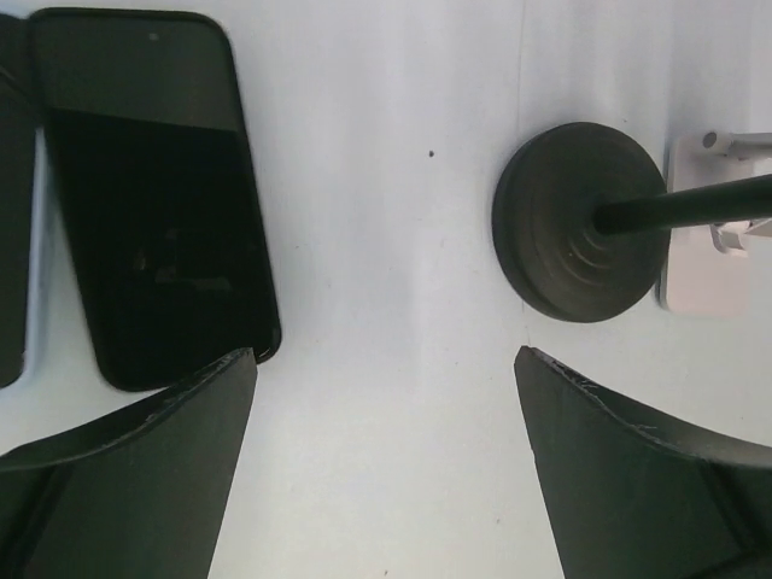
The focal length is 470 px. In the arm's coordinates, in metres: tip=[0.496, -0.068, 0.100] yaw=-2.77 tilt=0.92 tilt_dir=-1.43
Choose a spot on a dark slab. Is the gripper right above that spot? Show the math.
Dark slab: pixel (10, 205)
Spot straight below the gripper: (336, 330)
Gap right in the image ≈ -0.128 m
Gap up in the image ≈ 0.052 m
Image right, in the arm's axes = (cos(yaw), sin(yaw)) = (cos(-2.77), sin(-2.77)) = (-0.932, -0.363)
Image up, in the arm's axes = (-sin(yaw), cos(yaw)) = (0.363, -0.932)
Move = gap right × image right + gap up × image up = -0.128 × (-0.932, -0.363) + 0.052 × (0.363, -0.932) = (0.138, -0.002) m
New position = tip + move = (0.496, -0.068) + (0.138, -0.002) = (0.634, -0.070) m
Length of the move = √(0.138² + (-0.002)²) = 0.138 m
Lined up (within 0.02 m)? 0.138 ≥ 0.02, so no
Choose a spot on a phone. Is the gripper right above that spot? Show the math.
Phone: pixel (151, 193)
Spot straight below the gripper: (336, 330)
Gap right in the image ≈ -0.081 m
Gap up in the image ≈ 0.060 m
Image right, in the arm's axes = (cos(yaw), sin(yaw)) = (cos(-2.77), sin(-2.77)) = (-0.932, -0.363)
Image up, in the arm's axes = (-sin(yaw), cos(yaw)) = (0.363, -0.932)
Move = gap right × image right + gap up × image up = -0.081 × (-0.932, -0.363) + 0.060 × (0.363, -0.932) = (0.097, -0.027) m
New position = tip + move = (0.496, -0.068) + (0.097, -0.027) = (0.593, -0.095) m
Length of the move = √(0.097² + (-0.027)²) = 0.101 m
Lined up (within 0.02 m)? 0.101 ≥ 0.02, so no
